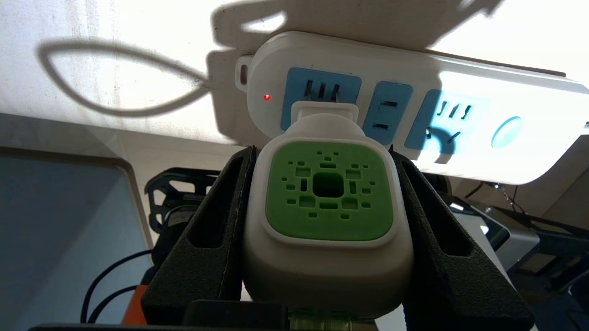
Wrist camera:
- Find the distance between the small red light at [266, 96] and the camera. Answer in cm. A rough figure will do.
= 16
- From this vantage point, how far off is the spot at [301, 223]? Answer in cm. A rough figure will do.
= 8
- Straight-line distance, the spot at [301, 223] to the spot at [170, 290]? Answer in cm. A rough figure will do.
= 3
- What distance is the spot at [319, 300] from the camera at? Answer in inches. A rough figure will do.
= 3
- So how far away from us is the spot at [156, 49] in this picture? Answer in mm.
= 174
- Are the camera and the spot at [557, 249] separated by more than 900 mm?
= no
